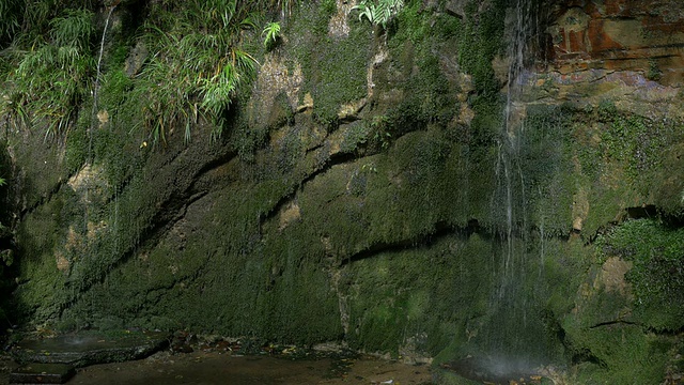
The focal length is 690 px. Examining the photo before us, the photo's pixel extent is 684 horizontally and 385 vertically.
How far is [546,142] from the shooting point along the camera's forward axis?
223 inches

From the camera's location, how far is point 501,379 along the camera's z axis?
530 cm

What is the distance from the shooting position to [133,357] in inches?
234

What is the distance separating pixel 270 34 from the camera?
6207mm

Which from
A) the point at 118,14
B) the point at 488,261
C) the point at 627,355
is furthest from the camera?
the point at 118,14

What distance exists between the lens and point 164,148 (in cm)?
643

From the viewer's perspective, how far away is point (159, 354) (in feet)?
19.9

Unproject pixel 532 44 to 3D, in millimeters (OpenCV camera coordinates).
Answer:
(1573, -1220, 5727)

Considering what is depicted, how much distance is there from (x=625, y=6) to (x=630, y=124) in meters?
0.90

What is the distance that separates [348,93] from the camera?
6.01 metres

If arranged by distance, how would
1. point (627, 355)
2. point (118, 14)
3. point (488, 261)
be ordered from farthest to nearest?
point (118, 14) → point (488, 261) → point (627, 355)

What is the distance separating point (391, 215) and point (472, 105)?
115 cm

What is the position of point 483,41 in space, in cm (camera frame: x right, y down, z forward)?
(118, -126, 579)

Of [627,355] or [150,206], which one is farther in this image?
[150,206]

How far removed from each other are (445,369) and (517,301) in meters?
0.85

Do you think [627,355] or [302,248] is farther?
[302,248]

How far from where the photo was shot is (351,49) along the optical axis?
19.8 ft

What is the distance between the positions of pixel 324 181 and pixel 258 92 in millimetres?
1012

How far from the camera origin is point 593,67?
5512 mm

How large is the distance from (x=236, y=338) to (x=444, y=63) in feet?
10.1

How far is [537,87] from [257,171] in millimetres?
2543

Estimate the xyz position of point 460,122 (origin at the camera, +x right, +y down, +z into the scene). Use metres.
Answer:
(0.99, -0.59, 5.83)

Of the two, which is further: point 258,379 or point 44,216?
point 44,216
